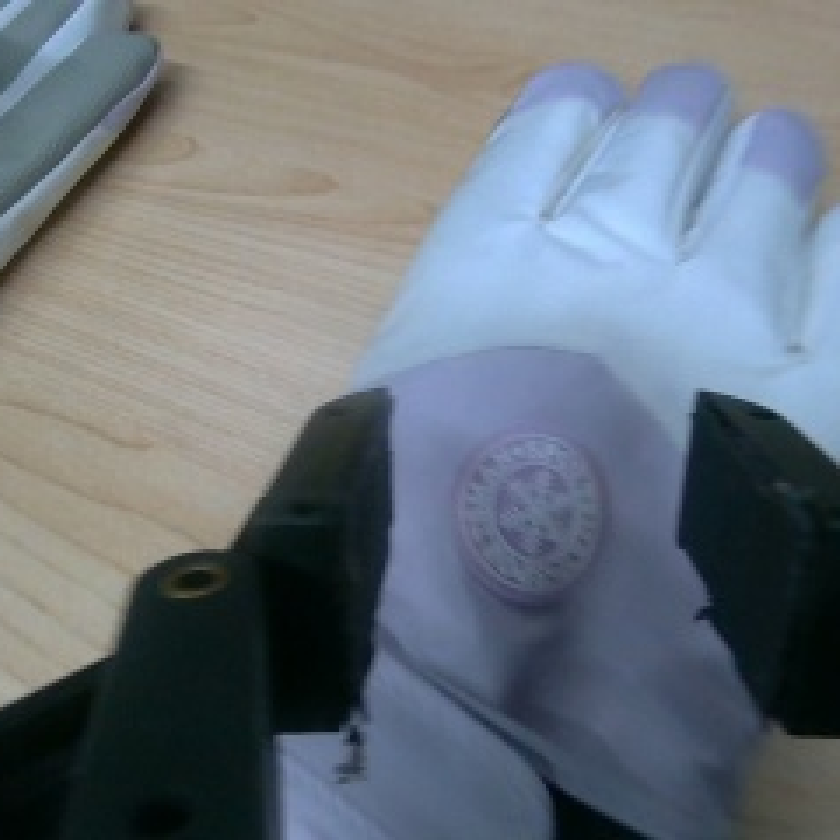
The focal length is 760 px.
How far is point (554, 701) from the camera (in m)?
0.114
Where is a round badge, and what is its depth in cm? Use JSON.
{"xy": [530, 502], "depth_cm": 12.5}
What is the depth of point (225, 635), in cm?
6.0
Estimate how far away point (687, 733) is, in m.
0.110
